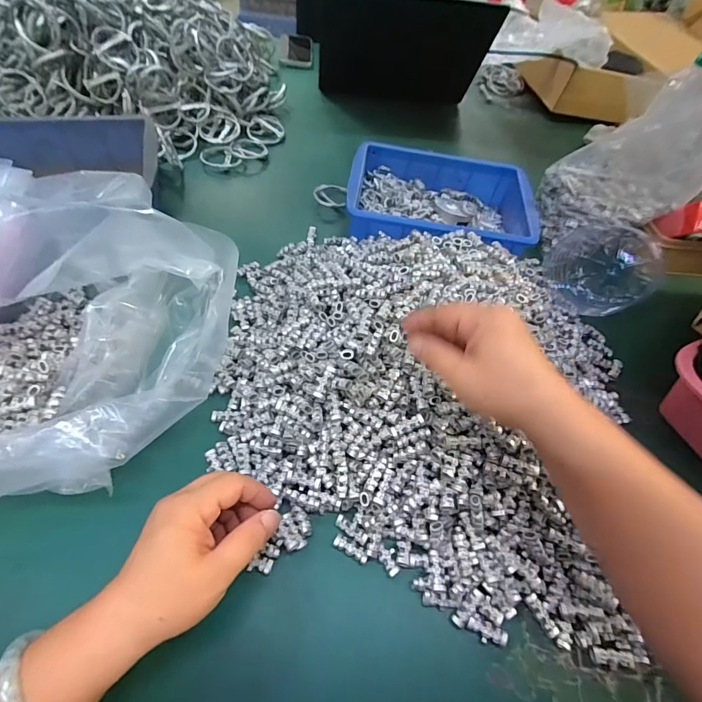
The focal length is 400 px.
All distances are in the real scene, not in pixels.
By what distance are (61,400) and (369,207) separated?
1.394ft

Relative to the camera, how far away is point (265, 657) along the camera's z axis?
0.278m

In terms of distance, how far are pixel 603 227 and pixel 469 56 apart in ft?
1.390

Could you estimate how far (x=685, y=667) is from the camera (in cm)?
22.2

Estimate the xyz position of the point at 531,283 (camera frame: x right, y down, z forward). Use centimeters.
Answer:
(21.3, -8.0, 46.9)

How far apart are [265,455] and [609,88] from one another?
2.816ft

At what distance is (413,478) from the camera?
1.097 ft

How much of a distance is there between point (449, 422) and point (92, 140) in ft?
2.072

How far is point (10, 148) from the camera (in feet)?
1.727

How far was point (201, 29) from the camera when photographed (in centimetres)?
62.1

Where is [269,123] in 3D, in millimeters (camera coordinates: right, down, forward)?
(-142, -394, 688)

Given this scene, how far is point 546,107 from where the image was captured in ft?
2.687

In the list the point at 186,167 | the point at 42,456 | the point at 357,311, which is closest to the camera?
the point at 42,456

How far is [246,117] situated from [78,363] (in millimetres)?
546

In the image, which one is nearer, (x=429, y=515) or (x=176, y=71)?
(x=429, y=515)

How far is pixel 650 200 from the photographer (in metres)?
0.547

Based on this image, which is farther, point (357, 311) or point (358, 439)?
point (357, 311)

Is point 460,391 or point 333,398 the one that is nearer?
point 460,391

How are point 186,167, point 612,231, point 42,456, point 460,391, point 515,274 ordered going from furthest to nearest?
point 186,167, point 612,231, point 515,274, point 42,456, point 460,391

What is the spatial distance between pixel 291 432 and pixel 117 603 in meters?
0.163

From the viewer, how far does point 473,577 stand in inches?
12.23

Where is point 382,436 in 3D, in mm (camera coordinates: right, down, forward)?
(27, 73, 339)

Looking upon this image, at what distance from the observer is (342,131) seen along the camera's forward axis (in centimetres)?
75.3
